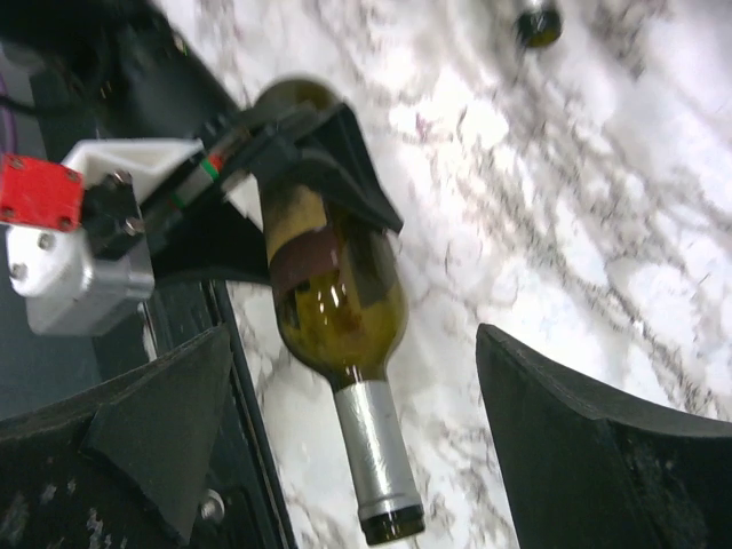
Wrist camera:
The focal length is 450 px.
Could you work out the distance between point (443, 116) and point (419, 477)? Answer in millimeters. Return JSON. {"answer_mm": 297}
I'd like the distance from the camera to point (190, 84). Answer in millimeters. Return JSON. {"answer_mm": 197}
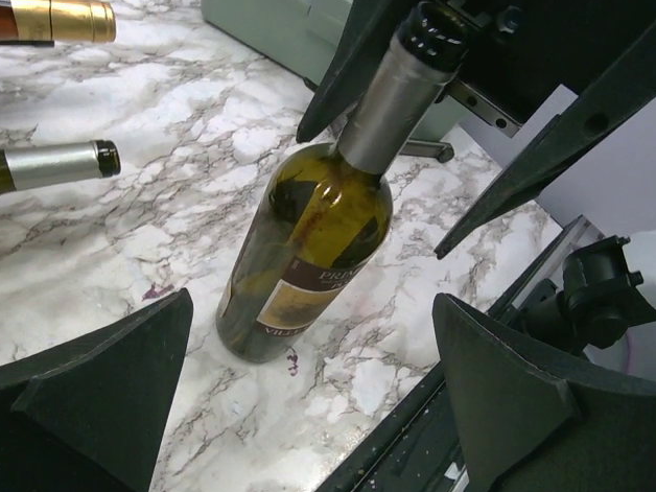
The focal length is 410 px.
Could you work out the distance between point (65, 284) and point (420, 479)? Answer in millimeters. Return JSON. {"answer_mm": 342}
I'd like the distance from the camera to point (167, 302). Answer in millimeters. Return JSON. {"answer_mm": 132}
